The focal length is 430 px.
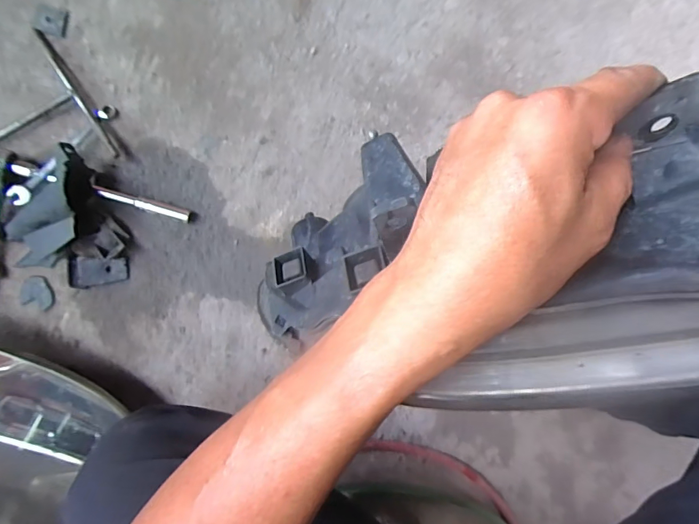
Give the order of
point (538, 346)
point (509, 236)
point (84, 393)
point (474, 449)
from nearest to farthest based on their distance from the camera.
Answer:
point (509, 236) → point (538, 346) → point (84, 393) → point (474, 449)

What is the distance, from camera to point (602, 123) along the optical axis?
159 mm

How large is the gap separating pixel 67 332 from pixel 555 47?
75.3 cm

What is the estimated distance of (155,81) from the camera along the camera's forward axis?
539 mm

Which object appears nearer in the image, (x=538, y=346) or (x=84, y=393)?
(x=538, y=346)

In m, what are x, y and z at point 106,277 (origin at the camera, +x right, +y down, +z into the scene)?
(-0.299, 0.019, 0.524)

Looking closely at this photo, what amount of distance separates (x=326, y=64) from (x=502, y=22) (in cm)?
25.2

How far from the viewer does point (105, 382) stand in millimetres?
521

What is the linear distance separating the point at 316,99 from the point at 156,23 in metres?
0.218

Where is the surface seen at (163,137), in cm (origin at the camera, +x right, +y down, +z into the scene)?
(-23.6, -15.8, 54.2)

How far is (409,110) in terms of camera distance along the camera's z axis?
1.910 feet

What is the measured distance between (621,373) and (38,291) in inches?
23.46

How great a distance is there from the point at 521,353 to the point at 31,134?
625 millimetres

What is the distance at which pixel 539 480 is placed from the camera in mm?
609

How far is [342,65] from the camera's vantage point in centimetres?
57.0

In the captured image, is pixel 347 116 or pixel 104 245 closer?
pixel 104 245

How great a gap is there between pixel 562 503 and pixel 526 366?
54.8cm

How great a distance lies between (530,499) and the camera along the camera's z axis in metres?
0.607

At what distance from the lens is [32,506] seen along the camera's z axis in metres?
0.382

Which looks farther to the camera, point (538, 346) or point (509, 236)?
point (538, 346)

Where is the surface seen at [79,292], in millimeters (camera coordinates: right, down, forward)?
(-333, 37, 524)

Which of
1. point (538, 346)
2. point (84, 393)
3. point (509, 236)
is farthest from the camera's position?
point (84, 393)

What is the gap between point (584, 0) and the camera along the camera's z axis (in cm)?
60.6
